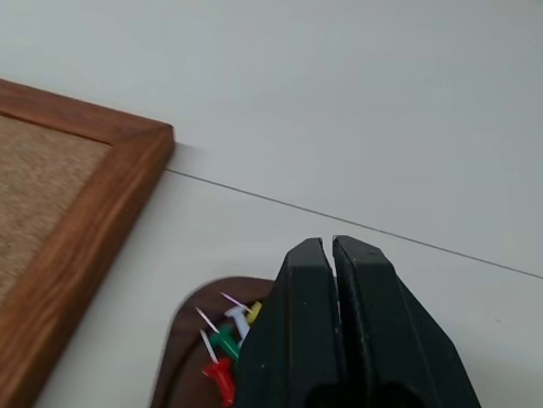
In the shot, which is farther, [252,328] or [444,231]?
[444,231]

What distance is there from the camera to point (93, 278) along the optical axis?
144 millimetres

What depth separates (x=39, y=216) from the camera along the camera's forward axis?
15.1 centimetres

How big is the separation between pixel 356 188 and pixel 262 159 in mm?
45

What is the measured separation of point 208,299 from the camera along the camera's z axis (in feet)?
0.459

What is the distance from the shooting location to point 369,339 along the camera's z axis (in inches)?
2.48

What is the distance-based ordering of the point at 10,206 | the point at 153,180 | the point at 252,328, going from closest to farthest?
the point at 252,328 → the point at 10,206 → the point at 153,180

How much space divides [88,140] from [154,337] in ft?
0.277

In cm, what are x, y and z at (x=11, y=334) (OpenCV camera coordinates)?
(-7.4, 3.7, 12.3)

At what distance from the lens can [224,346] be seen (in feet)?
0.429

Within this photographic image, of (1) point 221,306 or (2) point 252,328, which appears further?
(1) point 221,306

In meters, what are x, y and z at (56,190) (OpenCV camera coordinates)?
(-0.078, -0.005, 0.159)

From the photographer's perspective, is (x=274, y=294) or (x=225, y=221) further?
(x=225, y=221)

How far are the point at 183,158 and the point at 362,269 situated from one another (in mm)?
134

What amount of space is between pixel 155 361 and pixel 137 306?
21 mm

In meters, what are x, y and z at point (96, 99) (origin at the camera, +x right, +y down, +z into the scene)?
(-0.083, -0.049, 0.207)

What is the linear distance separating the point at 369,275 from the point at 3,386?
0.103m

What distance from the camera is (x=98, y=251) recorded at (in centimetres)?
14.4

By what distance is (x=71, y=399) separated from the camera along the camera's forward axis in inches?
5.02

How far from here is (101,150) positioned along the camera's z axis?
0.173 meters

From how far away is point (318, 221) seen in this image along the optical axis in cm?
18.4

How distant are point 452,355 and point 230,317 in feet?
0.278

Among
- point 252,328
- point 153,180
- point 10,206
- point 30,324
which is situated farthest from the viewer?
point 153,180
